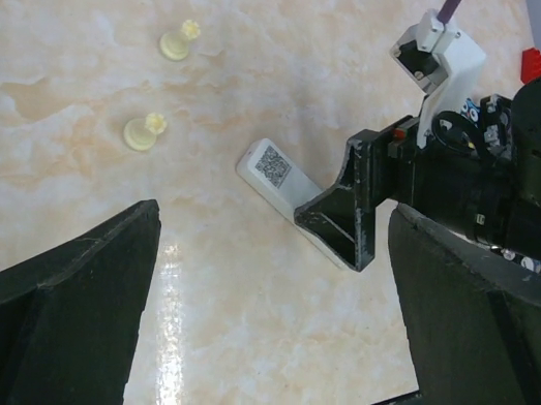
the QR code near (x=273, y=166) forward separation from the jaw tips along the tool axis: 0.15 m
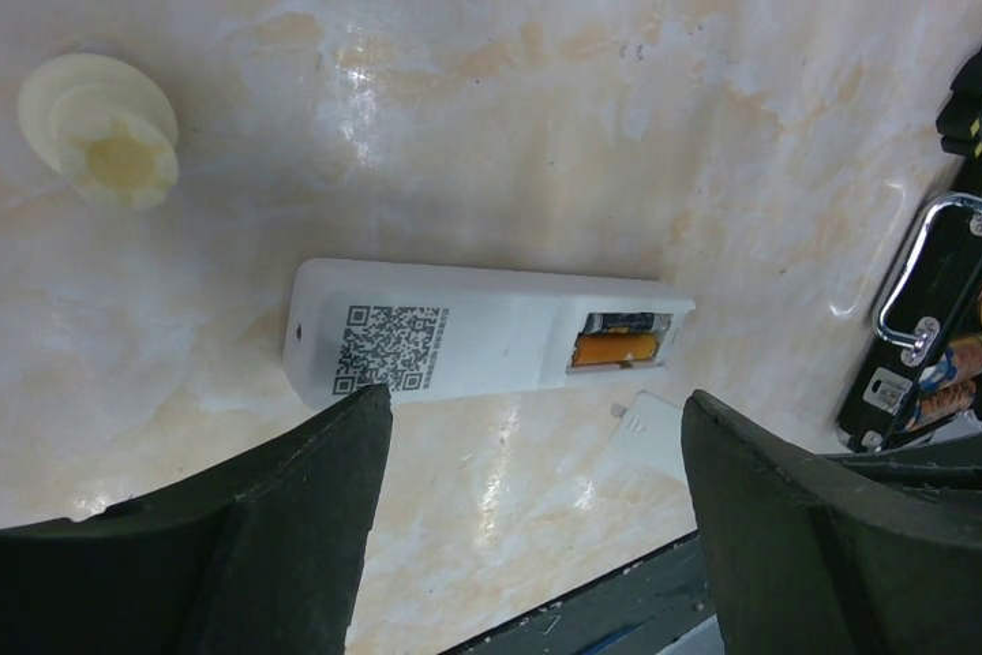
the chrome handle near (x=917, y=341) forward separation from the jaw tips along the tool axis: 0.17 m
